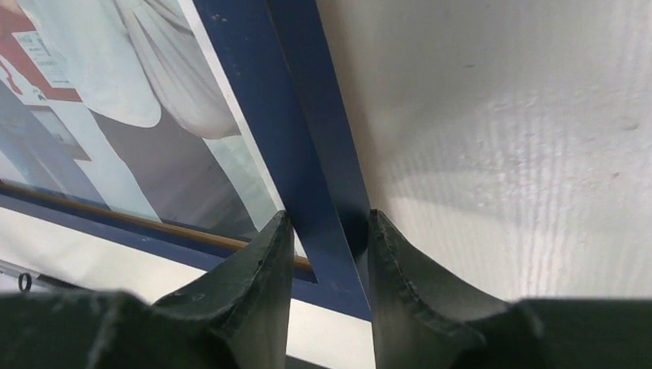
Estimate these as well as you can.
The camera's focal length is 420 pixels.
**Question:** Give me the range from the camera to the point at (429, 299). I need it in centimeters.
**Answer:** The depth is 7.2 centimeters.

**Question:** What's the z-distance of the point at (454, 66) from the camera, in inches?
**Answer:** 4.5 inches, roughly.

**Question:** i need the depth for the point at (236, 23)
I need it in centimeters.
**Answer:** Roughly 9.5 centimeters from the viewpoint.

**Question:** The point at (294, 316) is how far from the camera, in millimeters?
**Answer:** That's 311 millimeters.

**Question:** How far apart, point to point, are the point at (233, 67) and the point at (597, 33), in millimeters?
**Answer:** Roughly 88 millimeters in a straight line.

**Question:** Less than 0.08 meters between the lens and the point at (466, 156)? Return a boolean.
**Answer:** False

